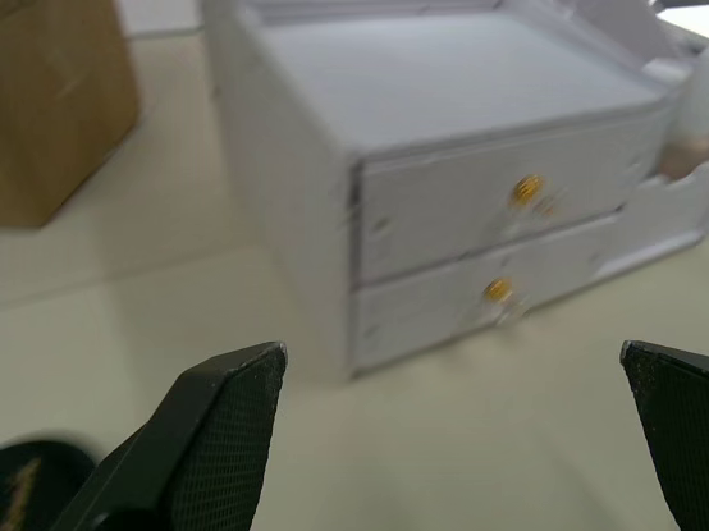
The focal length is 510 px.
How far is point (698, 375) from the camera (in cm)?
7.7
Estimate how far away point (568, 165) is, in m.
0.215
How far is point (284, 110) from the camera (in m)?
0.197
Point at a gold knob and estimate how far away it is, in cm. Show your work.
Pixel: (530, 186)
Edge pixels: (511, 205), (540, 176)
Apparent size = √((540 − 511)² + (205 − 176)²) = 41 px
Actual size ≈ 1.7 cm
Distance from the camera = focal length × actual size ÷ apparent size = 510 × 1.7 ÷ 41 = 21.1 cm
